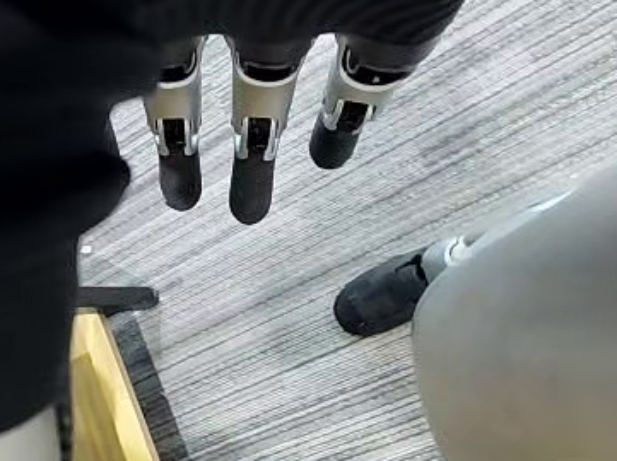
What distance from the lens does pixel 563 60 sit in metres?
0.550

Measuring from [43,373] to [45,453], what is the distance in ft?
0.041

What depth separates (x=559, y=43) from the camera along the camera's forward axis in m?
0.553

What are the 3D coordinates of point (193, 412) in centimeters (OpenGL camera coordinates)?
(-13.8, -22.1, -60.9)

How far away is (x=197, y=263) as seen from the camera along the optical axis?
619 millimetres

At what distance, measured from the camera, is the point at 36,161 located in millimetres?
49

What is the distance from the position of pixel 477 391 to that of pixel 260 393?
0.486 metres

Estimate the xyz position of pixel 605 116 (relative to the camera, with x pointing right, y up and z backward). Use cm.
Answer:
(27.2, 10.6, -53.9)

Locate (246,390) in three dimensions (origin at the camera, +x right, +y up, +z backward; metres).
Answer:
(-0.072, -0.186, -0.596)

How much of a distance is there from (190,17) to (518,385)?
105 mm

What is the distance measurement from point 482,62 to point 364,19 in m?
0.515

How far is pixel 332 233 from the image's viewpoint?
585 millimetres

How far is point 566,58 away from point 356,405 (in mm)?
404

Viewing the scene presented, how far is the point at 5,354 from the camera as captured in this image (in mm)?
54

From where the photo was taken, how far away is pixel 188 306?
0.617 meters

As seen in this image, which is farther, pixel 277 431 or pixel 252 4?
pixel 277 431

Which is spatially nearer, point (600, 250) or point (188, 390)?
point (600, 250)

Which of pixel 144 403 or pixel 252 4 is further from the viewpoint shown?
pixel 144 403

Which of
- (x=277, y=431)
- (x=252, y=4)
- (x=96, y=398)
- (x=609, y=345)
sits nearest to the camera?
(x=252, y=4)

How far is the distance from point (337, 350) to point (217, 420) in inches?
6.64

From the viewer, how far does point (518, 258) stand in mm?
147

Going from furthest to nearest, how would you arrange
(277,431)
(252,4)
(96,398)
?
(277,431) → (96,398) → (252,4)

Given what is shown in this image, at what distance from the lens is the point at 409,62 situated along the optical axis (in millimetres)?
132
